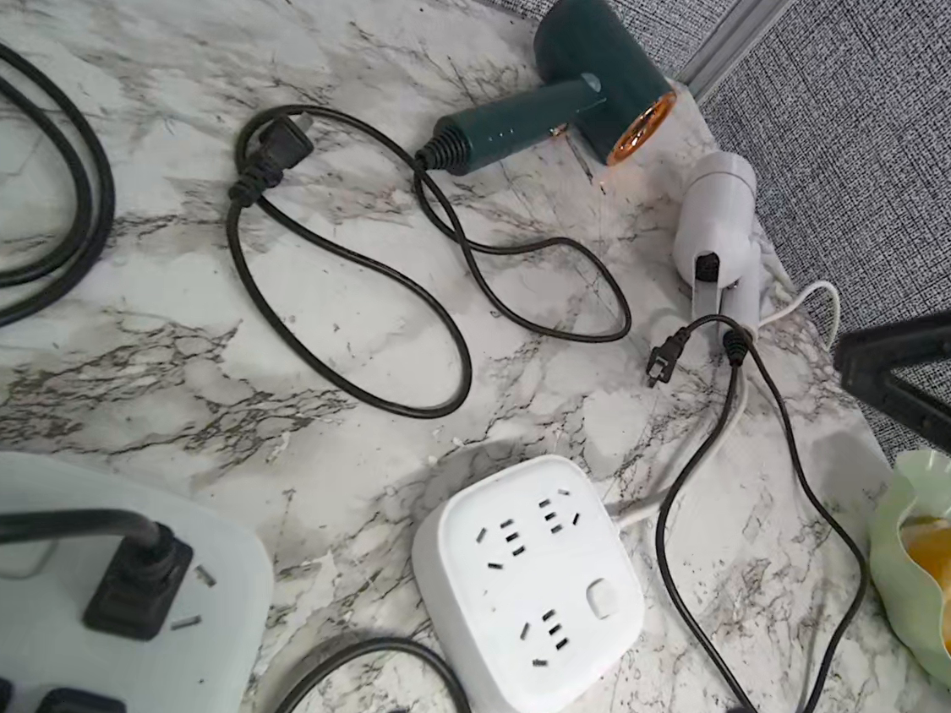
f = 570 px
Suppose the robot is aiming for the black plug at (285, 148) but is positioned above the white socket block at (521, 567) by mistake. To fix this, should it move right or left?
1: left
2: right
1
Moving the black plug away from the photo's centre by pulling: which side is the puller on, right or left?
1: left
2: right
1
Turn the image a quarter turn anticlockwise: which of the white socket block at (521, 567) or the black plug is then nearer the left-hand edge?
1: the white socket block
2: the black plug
2
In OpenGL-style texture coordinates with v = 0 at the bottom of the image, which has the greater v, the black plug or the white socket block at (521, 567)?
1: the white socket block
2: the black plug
2
